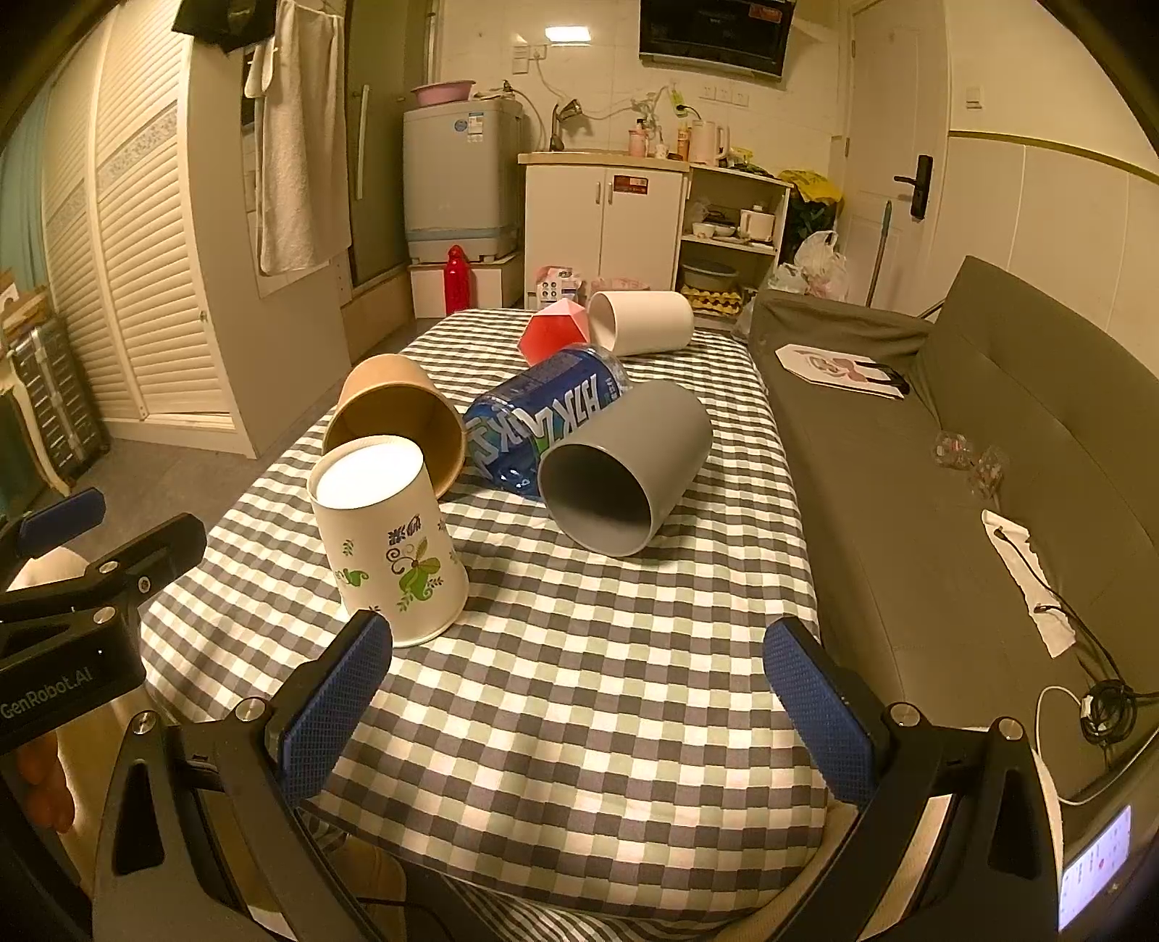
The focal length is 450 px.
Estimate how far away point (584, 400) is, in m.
0.284
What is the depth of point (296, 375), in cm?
126.4
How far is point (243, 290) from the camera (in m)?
0.919
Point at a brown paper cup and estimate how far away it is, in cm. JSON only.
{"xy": [404, 400], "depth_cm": 31.4}
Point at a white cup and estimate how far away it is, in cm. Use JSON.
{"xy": [396, 564], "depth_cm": 17.4}
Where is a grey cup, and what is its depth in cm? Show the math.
Location: (601, 508)
Endpoints: (559, 526), (708, 416)
Size in pixels = sqrt((708 - 559)^2 + (526 - 416)^2) = 185 px
Actual size: about 11.2 cm
Depth = focal length * actual size / size in pixels = 450 * 11.2 / 185 = 27.2 cm
